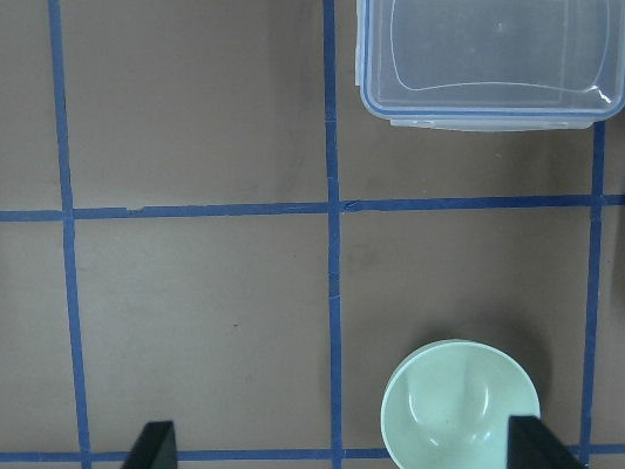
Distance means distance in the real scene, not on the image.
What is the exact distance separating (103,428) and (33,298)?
14.2 centimetres

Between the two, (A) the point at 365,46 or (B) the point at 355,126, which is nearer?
(A) the point at 365,46

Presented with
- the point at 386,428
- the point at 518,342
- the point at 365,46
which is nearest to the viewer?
the point at 365,46

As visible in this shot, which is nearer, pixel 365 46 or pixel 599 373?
pixel 365 46

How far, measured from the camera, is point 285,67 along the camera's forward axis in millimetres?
495

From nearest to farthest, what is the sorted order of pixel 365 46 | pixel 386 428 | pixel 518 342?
1. pixel 365 46
2. pixel 386 428
3. pixel 518 342

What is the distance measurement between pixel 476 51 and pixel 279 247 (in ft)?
0.779

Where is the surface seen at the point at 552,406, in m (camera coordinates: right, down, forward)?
(0.230, 0.165, 0.526)

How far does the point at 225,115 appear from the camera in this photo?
0.498m

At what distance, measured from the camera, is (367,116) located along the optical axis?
0.500 metres

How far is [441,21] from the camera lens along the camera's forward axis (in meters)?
0.432

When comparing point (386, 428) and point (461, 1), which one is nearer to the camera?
point (461, 1)

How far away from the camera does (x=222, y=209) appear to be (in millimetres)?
505

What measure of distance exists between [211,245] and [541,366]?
0.333 meters

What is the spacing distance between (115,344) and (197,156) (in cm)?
19.5

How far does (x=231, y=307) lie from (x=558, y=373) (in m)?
0.317

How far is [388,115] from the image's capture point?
0.430 metres

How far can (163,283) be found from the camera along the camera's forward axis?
510 millimetres

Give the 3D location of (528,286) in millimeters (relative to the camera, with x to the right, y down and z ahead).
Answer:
(202, 49, 516)

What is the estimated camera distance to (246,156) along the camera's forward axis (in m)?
0.502

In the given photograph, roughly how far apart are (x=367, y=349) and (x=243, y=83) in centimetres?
27.4

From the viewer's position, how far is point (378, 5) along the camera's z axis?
428 mm

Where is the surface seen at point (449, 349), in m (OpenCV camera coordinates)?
(0.129, 0.109, 0.515)
